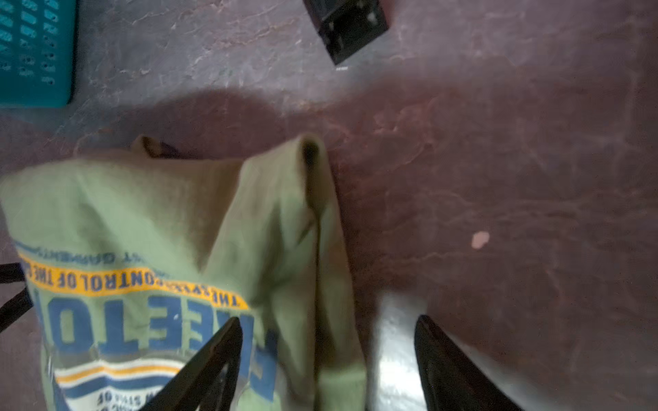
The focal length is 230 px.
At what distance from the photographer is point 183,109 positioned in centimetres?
16.8

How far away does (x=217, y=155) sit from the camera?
15.4 centimetres

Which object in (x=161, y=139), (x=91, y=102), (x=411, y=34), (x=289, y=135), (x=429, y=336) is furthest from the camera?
(x=91, y=102)

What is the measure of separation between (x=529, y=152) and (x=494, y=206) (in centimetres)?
2.2

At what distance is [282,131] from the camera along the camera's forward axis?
13.4cm

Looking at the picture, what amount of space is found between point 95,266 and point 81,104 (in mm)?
206

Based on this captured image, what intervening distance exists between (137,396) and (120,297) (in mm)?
53

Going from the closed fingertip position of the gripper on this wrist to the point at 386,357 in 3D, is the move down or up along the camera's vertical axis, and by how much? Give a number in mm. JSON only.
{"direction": "down", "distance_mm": 20}

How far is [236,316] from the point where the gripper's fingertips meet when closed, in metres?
0.041

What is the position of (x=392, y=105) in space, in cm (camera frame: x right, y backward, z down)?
(3.2, -10.9, -4.2)

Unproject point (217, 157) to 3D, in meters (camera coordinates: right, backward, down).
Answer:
(-0.072, -0.154, -0.027)

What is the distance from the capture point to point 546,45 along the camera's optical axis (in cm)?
8.6

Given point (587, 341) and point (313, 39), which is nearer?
point (587, 341)

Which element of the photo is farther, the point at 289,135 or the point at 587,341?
the point at 289,135

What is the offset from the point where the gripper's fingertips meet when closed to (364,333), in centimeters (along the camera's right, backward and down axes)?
(2.1, -2.0, 1.2)

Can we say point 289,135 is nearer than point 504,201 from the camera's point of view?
No

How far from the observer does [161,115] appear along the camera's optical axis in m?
0.177

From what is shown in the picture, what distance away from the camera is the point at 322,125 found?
12.3 cm

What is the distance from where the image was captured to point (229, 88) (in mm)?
149

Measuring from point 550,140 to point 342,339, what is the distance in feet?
0.366

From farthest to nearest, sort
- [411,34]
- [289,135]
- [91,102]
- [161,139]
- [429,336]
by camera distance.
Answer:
[91,102]
[161,139]
[289,135]
[411,34]
[429,336]

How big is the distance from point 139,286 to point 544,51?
0.206m

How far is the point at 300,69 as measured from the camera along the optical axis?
0.421 feet

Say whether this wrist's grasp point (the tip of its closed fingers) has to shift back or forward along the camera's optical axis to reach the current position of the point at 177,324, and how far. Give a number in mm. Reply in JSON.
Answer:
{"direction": "forward", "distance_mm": 29}

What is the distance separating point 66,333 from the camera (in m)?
0.123

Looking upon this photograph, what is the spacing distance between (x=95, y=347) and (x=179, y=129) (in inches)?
5.19

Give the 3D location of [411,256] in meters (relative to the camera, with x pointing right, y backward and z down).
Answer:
(0.040, -0.106, 0.024)
